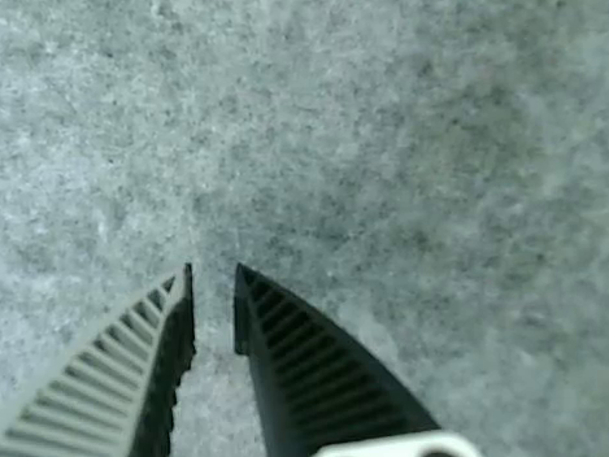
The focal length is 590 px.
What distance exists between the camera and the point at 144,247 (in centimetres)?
15.7

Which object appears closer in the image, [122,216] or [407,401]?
[407,401]

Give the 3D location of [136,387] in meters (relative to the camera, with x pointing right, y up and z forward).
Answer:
(-0.026, -0.025, 0.092)

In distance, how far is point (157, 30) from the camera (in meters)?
0.144

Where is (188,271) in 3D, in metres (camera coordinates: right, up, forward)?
(-0.025, -0.010, 0.128)

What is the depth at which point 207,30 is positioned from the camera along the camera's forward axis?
0.144 meters

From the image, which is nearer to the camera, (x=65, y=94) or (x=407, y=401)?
(x=407, y=401)

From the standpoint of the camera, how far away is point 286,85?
0.484 ft

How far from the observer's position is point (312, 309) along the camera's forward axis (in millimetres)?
112

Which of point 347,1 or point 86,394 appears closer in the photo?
point 86,394

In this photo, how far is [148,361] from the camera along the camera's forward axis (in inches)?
3.84

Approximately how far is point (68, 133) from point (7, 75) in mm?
21

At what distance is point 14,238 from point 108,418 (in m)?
0.091

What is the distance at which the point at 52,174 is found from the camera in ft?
0.501

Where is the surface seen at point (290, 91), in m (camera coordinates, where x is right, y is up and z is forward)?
(-0.004, 0.035, 0.148)

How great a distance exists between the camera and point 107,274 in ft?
0.518

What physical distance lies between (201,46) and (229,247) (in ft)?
0.173

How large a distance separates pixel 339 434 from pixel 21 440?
4.5cm

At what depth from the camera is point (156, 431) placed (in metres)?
0.097

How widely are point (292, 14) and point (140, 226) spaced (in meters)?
0.068

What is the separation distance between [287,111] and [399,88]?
0.092 ft
